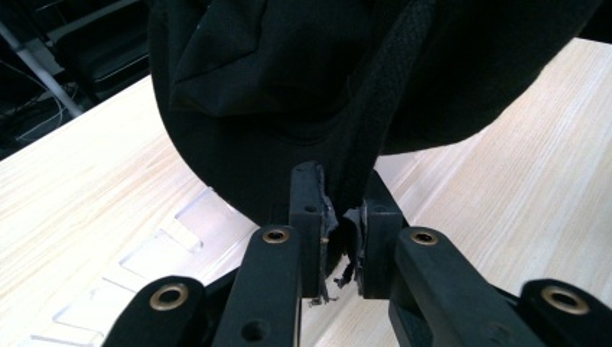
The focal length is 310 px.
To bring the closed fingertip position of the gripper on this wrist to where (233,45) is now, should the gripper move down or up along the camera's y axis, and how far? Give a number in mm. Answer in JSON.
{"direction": "up", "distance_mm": 65}

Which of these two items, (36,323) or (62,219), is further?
(62,219)

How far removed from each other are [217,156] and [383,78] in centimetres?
13.3

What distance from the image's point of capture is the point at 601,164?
251mm

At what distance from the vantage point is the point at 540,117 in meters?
0.292

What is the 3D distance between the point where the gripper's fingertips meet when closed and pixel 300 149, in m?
0.046

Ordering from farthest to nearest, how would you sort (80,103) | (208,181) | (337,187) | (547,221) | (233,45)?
(80,103) → (547,221) → (208,181) → (233,45) → (337,187)

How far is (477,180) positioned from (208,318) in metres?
0.256

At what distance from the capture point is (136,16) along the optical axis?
1.011 metres

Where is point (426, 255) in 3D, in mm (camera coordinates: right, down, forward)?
(26, 17, 67)

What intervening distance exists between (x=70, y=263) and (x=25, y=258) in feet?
0.160

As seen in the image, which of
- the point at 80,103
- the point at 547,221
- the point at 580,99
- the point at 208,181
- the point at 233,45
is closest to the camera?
the point at 233,45

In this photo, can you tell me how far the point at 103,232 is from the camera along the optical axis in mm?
283

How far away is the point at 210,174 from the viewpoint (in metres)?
0.189

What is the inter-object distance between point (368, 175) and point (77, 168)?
376 millimetres

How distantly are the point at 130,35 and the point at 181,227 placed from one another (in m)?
1.074

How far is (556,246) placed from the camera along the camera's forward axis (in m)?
0.215

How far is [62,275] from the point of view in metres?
0.259

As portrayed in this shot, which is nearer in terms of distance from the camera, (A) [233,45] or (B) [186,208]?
(A) [233,45]

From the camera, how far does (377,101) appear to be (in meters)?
0.073

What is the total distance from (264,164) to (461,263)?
0.387 ft

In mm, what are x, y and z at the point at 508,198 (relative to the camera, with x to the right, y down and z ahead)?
(158, 19, 243)

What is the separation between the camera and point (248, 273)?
60 mm

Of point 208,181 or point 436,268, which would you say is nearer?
point 436,268

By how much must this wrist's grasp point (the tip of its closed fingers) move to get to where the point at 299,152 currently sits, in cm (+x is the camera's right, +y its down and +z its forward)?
(-1.3, -1.8, 4.1)

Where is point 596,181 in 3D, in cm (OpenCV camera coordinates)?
(22.6, 0.6, 24.2)

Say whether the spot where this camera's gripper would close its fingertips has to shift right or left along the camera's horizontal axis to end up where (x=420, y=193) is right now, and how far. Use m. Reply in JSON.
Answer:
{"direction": "right", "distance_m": 0.085}
